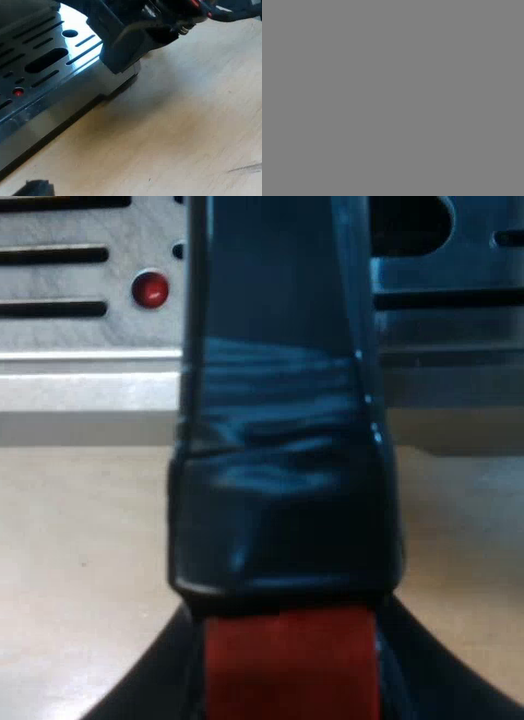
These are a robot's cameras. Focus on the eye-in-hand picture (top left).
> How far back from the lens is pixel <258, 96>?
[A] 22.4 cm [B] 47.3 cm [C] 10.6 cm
[B]
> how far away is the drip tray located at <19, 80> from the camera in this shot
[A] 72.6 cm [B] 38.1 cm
[B]
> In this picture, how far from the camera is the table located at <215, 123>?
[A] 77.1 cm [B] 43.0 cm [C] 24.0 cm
[B]
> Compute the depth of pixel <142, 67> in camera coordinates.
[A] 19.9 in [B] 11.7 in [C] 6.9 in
[A]
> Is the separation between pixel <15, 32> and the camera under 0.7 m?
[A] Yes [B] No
[A]
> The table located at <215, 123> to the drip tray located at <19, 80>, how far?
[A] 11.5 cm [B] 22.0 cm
[B]
